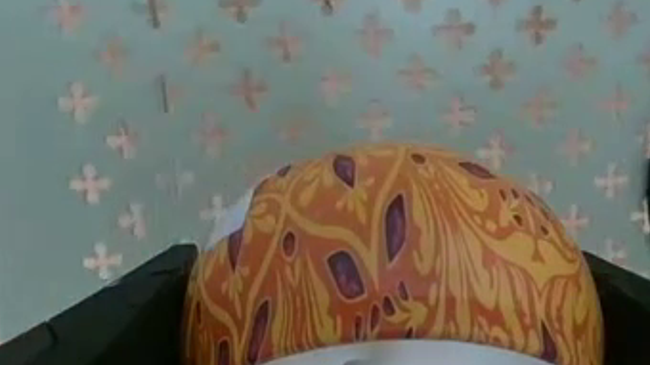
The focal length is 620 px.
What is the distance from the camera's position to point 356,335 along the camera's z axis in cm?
6.9

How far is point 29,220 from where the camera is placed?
12.0cm

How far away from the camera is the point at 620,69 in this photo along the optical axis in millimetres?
121

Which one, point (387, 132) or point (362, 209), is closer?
point (362, 209)

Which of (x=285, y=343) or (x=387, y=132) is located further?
(x=387, y=132)

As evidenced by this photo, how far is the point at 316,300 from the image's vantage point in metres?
0.072

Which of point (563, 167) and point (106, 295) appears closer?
point (106, 295)

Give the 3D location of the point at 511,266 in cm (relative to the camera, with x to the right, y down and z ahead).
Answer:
(2.2, 1.0, 7.4)

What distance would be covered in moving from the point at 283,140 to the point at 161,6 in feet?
0.110

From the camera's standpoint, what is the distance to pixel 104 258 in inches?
4.84

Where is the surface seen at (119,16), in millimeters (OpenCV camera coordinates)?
(-38, -30, 112)

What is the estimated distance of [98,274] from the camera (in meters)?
0.124

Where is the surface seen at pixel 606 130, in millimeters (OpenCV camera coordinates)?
(57, -10, 124)

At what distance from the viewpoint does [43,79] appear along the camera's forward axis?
0.113 metres

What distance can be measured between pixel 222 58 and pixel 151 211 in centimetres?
3.3

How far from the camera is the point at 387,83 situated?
4.67 inches

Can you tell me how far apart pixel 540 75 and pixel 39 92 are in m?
0.096

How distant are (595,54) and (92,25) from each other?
0.315 feet

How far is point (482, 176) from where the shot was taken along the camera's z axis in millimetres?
84

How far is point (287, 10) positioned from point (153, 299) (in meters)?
0.059
